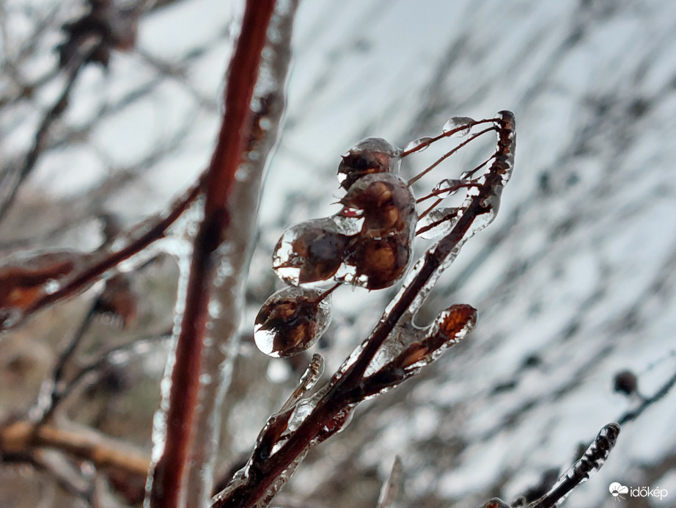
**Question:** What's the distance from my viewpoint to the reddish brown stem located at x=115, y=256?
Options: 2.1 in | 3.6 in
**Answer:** 3.6 in

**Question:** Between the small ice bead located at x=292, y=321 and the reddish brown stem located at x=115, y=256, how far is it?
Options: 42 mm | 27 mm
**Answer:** 27 mm

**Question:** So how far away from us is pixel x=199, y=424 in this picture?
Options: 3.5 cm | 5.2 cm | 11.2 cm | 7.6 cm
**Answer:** 7.6 cm

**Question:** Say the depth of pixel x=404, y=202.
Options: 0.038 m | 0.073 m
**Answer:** 0.073 m

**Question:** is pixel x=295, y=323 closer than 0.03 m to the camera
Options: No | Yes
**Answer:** No

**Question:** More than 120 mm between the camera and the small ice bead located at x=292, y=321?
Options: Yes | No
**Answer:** No

